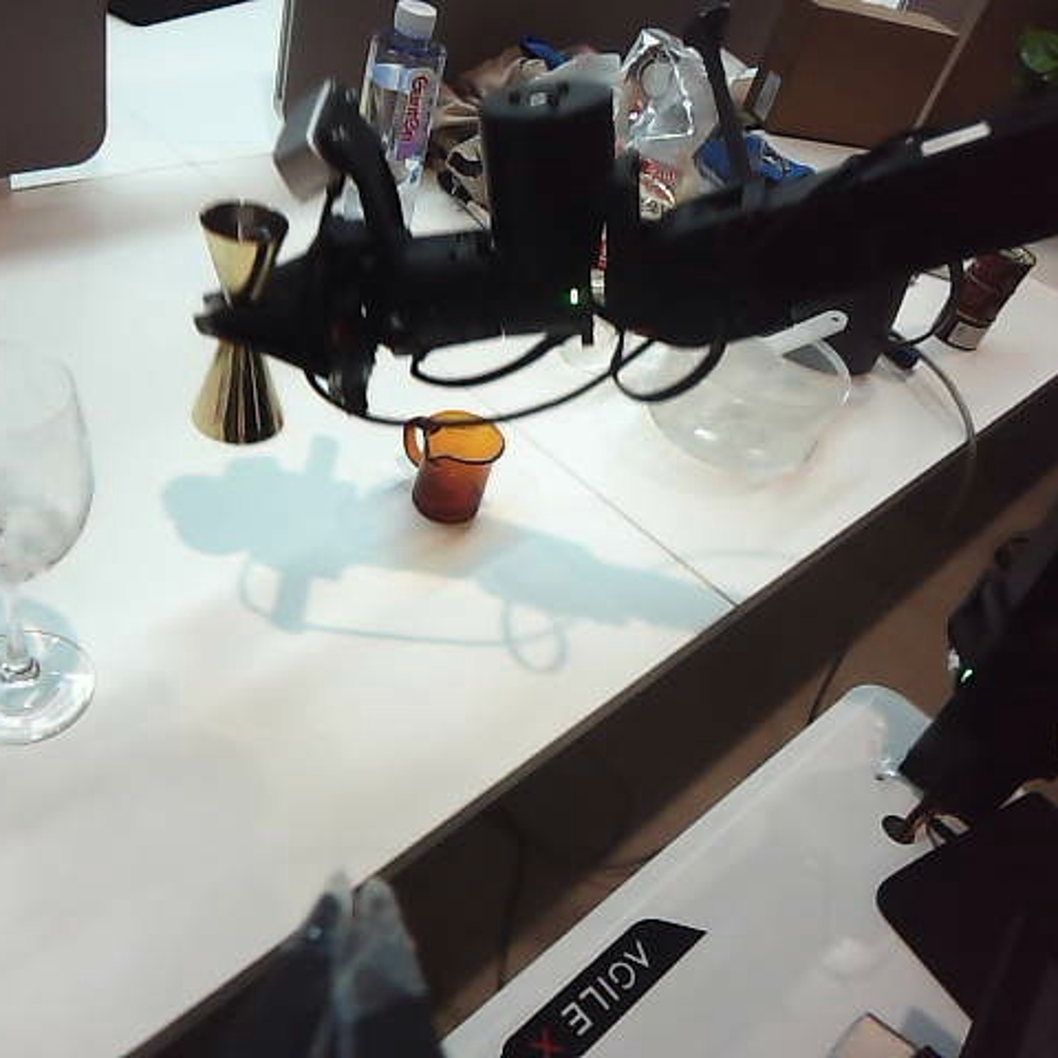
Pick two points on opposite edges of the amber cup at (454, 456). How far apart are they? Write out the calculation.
Physical size ≈ 7.8 cm
Endpoints: (454, 411), (454, 521)
Size in the image = 521 − 411 = 110 px
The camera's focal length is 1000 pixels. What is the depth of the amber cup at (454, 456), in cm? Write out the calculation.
Depth = focal length × physical size ÷ size in the image = 1000 × 7.8 ÷ 110 = 70.9 cm
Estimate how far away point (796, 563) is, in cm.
77.4
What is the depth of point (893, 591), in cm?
191.3
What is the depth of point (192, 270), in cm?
88.3
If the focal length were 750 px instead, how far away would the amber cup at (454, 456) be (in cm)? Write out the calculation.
Depth = focal length × physical size ÷ size in the image = 750 × 7.8 ÷ 110 = 53.2 cm
